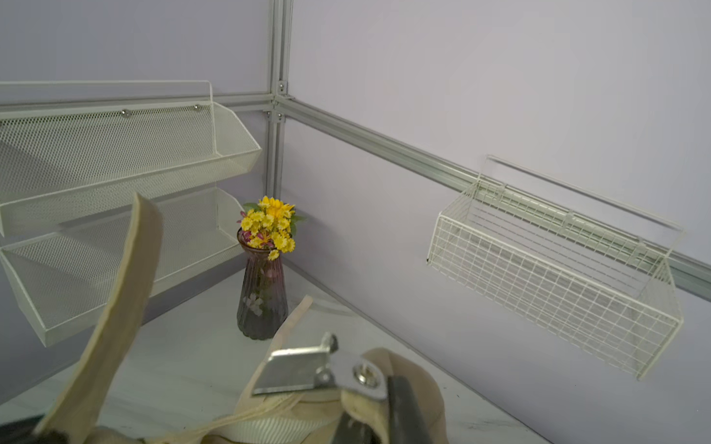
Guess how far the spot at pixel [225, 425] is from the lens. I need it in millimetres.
125 mm
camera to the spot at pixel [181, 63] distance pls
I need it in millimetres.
579 mm
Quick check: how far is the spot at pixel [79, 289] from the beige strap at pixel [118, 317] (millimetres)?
568 mm
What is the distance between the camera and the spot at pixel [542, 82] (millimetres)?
437 mm
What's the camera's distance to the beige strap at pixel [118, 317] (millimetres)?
124 mm
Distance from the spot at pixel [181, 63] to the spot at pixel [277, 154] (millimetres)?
280 mm
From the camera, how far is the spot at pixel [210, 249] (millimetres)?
692 mm
